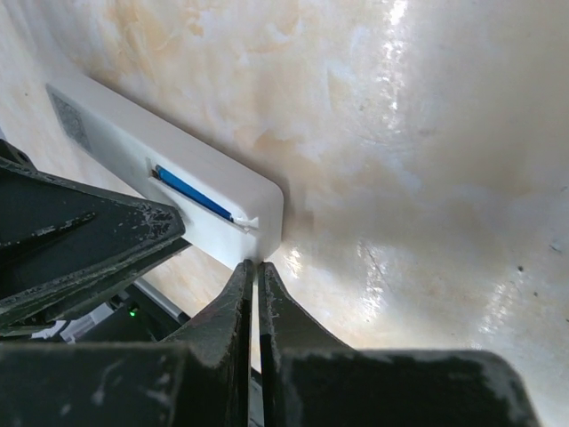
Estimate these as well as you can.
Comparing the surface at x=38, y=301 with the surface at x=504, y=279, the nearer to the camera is the surface at x=504, y=279.
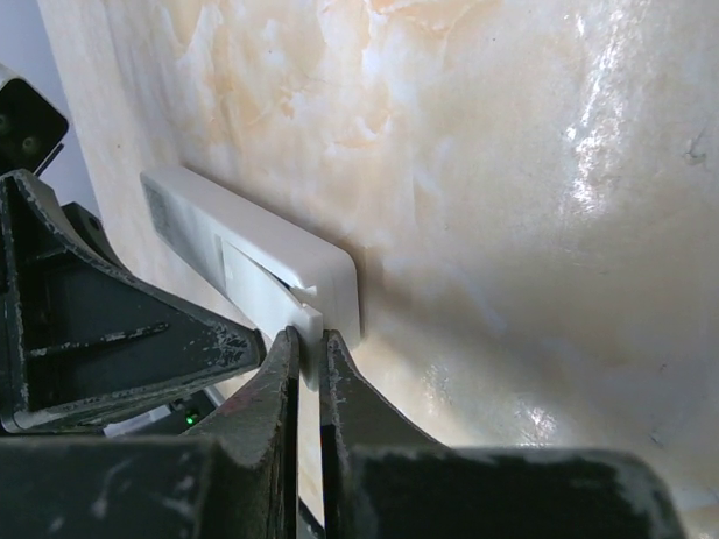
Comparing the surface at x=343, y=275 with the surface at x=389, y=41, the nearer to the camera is the surface at x=389, y=41.
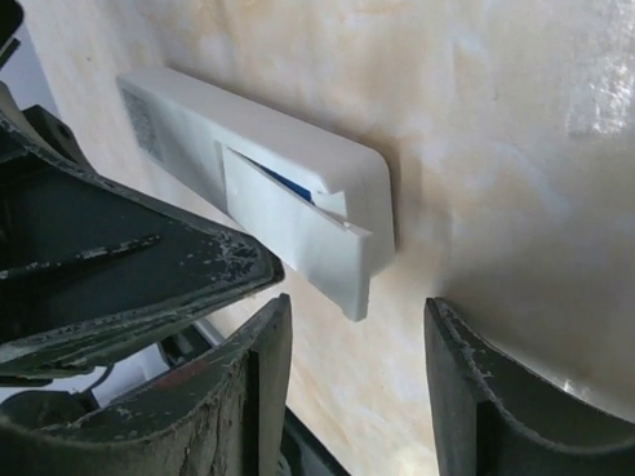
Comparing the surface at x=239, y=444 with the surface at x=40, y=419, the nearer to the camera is the surface at x=239, y=444.
